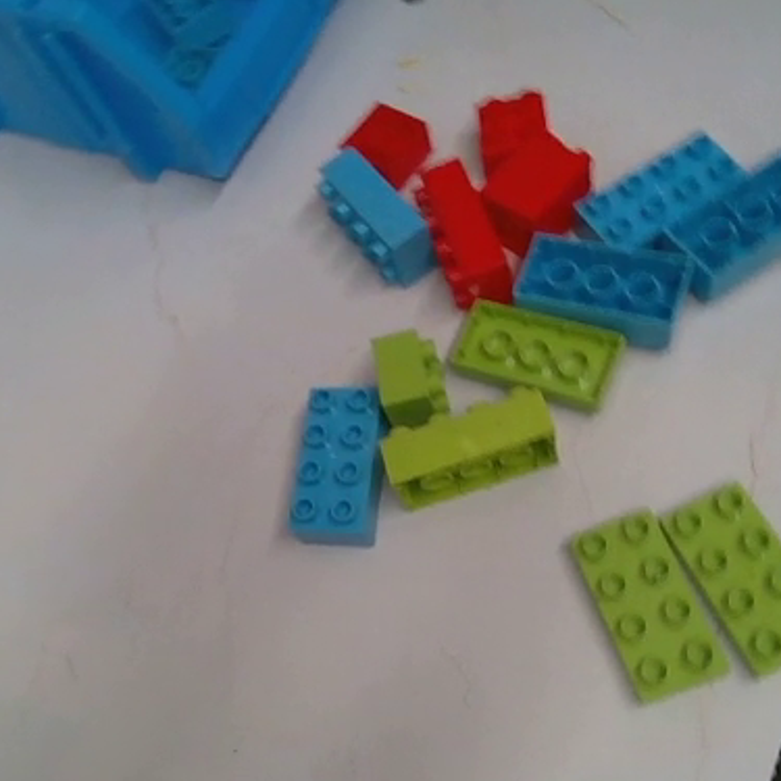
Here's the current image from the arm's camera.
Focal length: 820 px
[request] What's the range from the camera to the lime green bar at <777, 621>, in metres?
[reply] about 0.273 m
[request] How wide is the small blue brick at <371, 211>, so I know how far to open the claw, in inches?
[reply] about 1.1 in
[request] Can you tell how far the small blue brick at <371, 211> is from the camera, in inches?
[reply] about 14.2 in
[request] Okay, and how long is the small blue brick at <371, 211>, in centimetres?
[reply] about 6.9 cm
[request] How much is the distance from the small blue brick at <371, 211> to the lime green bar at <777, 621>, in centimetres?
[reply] about 22.9 cm
